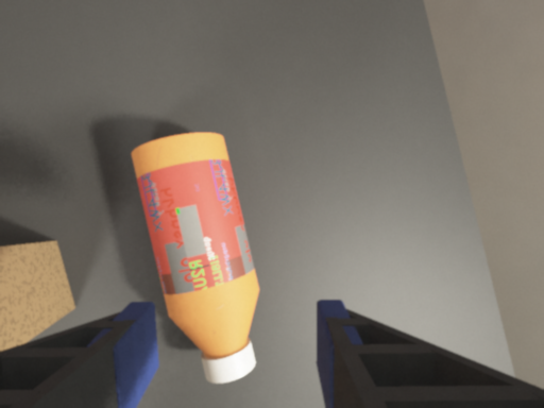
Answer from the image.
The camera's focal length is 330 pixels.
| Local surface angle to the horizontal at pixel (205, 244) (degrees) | 3 |
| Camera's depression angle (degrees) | 76 |
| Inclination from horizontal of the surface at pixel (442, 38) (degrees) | 90 |
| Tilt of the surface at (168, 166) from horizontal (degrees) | 17 |
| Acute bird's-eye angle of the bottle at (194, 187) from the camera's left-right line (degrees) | 76 |
